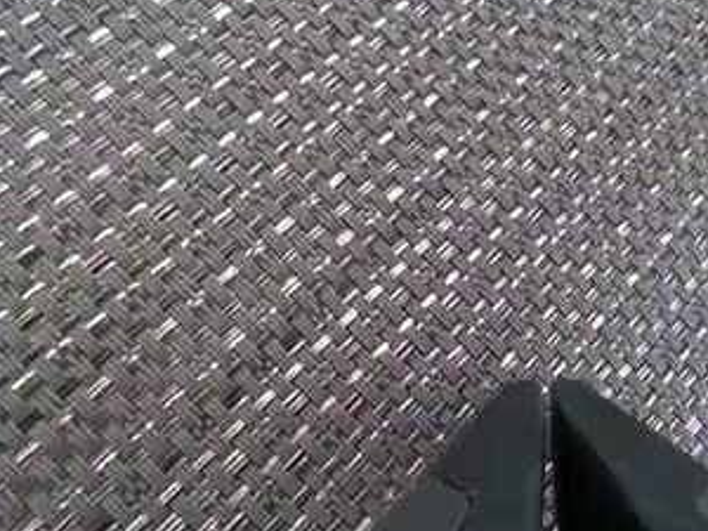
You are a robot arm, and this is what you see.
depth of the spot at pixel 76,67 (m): 0.107
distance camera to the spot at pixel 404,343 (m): 0.109
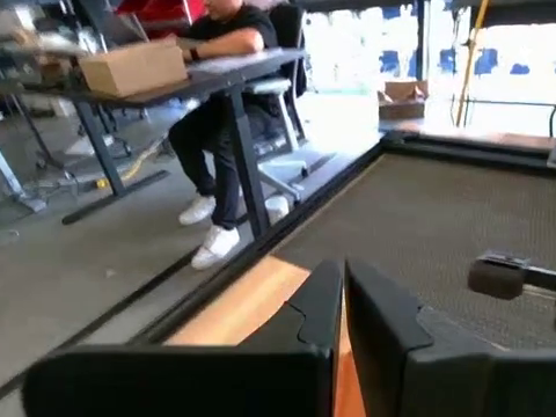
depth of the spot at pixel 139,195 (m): 2.626
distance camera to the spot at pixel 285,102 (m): 1.958
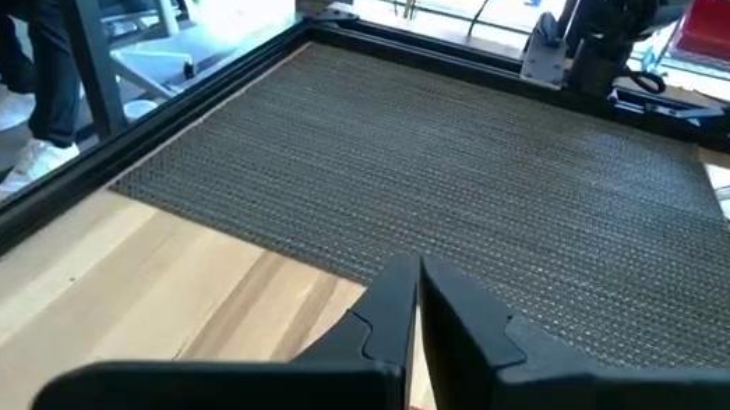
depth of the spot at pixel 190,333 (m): 0.261
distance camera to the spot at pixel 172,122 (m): 0.411
